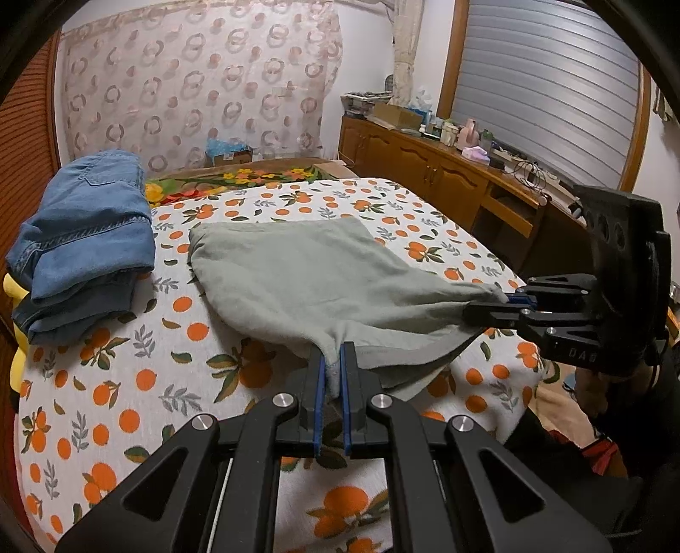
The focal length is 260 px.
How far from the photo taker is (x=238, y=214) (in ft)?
1.214

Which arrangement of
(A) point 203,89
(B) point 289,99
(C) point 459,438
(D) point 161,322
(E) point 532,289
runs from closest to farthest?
(C) point 459,438, (E) point 532,289, (D) point 161,322, (A) point 203,89, (B) point 289,99

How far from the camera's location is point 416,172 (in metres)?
1.550

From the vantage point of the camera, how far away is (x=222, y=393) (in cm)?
17.6

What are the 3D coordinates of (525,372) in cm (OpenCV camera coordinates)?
(20.7, 9.3, 21.7)

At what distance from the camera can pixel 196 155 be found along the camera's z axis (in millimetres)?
1693

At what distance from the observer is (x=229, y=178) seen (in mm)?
1180

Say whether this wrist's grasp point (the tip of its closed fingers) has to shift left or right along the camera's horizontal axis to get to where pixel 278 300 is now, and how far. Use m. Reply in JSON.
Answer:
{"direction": "left", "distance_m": 0.039}

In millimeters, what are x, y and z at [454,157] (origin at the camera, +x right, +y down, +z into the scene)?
(691, -736, 1263)

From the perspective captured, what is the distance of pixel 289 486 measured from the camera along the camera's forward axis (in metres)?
0.131

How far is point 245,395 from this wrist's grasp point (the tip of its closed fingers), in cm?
9.4

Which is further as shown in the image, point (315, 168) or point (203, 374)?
point (315, 168)

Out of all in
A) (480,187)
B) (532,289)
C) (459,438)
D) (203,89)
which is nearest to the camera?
(459,438)

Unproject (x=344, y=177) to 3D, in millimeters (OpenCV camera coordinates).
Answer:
(61, -592, 1355)

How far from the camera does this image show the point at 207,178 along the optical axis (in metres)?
1.158

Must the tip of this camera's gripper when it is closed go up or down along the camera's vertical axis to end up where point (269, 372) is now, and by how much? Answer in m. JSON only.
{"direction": "down", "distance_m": 0.034}

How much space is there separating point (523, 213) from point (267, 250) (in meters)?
1.367

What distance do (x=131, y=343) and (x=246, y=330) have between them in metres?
0.136

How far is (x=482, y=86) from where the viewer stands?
4.146ft

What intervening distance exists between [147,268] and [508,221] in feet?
4.662

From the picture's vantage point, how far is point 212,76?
1332 millimetres

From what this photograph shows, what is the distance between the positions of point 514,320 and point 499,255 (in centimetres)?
160.8

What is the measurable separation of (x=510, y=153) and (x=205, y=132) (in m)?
2.211

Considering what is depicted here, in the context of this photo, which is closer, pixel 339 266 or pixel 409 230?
pixel 339 266

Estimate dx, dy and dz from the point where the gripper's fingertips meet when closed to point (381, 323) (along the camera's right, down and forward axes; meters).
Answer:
(0.033, -0.009, 0.049)

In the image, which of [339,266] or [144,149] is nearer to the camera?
[339,266]

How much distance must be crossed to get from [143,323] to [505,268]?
49.4 cm
